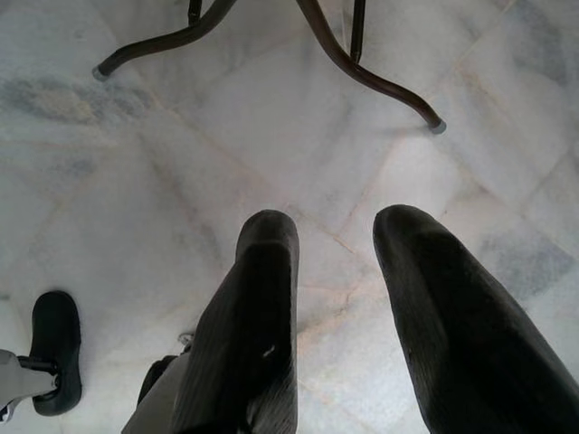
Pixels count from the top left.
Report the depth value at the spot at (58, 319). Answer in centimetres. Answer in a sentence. The distance between the lens and the spot at (58, 319) is 56.9 cm.
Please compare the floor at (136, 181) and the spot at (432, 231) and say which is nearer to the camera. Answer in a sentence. Looking at the floor at (136, 181) and the spot at (432, 231), what sits nearer the lens is the spot at (432, 231).
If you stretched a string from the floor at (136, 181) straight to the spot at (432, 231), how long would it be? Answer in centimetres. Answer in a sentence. The 3D distance between the floor at (136, 181) and the spot at (432, 231) comes to 62.8 cm.
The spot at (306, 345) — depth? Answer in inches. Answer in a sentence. The spot at (306, 345) has a depth from the camera of 24.5 in.
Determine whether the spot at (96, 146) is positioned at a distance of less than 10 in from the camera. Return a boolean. false
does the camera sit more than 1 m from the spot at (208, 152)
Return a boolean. false
